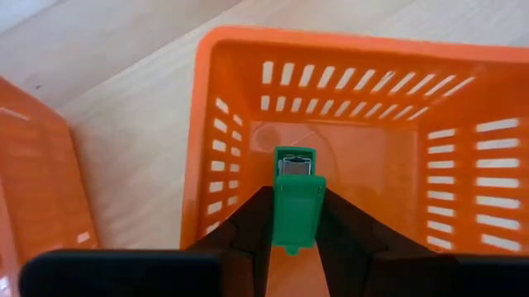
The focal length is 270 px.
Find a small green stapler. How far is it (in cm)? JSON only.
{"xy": [295, 216], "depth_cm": 9.4}
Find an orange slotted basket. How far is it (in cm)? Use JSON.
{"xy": [331, 44], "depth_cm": 8.0}
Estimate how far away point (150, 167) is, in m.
0.13
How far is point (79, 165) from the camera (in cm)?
13.0
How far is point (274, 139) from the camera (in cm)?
13.3
